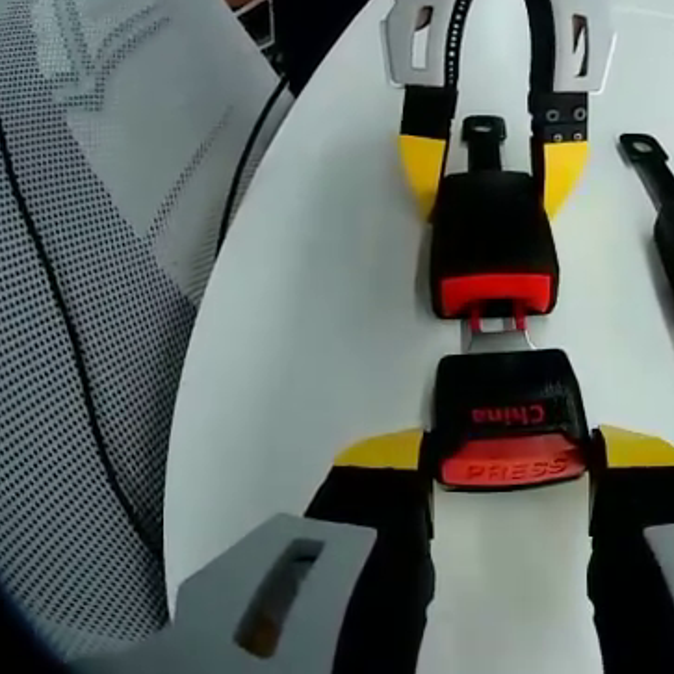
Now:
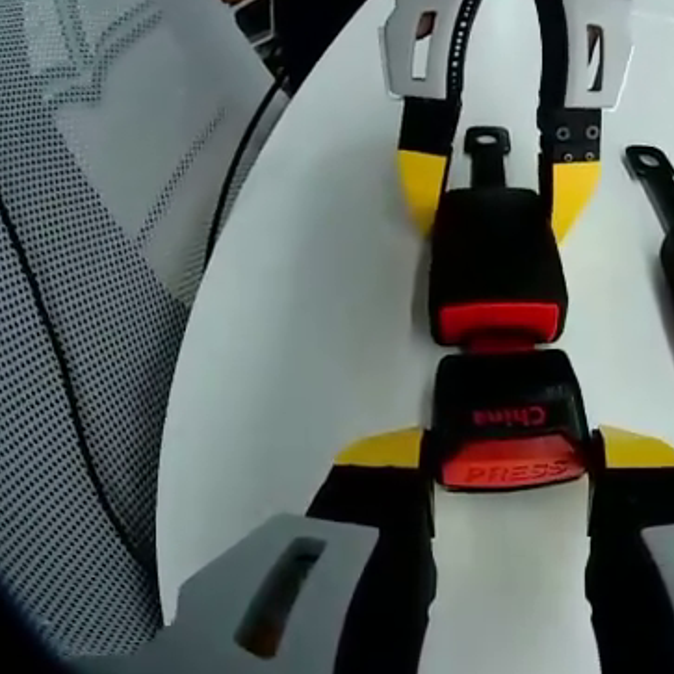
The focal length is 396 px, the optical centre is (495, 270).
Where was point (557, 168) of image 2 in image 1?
[548, 147]
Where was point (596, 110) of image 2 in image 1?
[583, 93]
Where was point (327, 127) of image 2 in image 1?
[331, 124]
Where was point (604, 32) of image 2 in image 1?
[588, 21]
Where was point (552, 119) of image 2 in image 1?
[542, 103]
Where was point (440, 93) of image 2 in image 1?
[439, 81]
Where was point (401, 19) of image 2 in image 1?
[401, 13]
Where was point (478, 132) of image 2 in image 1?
[474, 122]
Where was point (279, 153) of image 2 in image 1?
[285, 149]
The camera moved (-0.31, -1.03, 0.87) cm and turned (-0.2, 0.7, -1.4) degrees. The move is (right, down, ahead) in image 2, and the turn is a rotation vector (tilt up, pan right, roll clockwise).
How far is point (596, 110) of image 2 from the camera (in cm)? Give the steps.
In image 1: (583, 93)
Lens distortion: too large to triangulate
Depth: about 15.0 cm
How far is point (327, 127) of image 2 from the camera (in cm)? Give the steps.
In image 1: (331, 124)
Lens distortion: too large to triangulate
Depth: about 25.8 cm
